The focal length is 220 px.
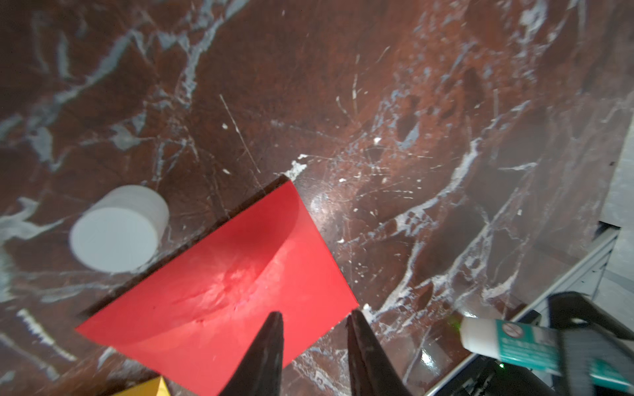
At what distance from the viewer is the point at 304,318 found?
14.7cm

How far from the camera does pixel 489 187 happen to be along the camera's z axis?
190mm

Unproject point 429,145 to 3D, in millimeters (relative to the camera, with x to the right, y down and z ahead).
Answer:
(76, -32, 148)

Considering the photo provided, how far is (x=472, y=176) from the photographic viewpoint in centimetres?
17.6

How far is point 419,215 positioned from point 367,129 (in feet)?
0.26

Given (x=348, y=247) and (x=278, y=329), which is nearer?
(x=278, y=329)

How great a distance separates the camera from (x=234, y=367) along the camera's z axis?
0.14 meters

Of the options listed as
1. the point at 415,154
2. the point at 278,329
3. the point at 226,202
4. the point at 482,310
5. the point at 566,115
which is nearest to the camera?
the point at 278,329

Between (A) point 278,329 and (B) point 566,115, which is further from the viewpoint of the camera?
(B) point 566,115

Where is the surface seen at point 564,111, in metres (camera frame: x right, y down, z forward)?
(0.226, -0.072, 0.201)

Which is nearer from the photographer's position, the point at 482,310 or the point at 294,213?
the point at 294,213

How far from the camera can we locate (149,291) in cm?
10.1

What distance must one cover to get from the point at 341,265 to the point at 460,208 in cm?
11.2

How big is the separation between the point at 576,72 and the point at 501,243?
15.3cm

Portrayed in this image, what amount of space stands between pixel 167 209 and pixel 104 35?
2.39 inches

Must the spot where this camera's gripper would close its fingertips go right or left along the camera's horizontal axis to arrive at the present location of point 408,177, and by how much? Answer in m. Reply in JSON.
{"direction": "right", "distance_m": 0.062}

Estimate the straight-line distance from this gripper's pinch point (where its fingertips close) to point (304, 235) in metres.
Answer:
0.04

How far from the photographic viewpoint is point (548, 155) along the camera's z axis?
21.3 cm

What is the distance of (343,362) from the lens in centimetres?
18.3

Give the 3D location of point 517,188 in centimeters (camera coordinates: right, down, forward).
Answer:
(18.9, -0.8, 20.8)

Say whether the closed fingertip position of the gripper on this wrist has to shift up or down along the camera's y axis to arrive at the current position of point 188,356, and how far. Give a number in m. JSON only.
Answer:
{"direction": "down", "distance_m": 0.032}

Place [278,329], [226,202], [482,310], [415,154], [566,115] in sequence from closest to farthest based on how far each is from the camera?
[278,329], [226,202], [415,154], [566,115], [482,310]

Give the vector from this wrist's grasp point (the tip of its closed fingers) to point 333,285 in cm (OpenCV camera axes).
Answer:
(1.2, 0.5, 5.2)

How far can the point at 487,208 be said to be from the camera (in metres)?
0.20

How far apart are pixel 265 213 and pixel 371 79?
0.282 ft

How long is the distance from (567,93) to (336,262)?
0.25 metres

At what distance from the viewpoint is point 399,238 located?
164mm
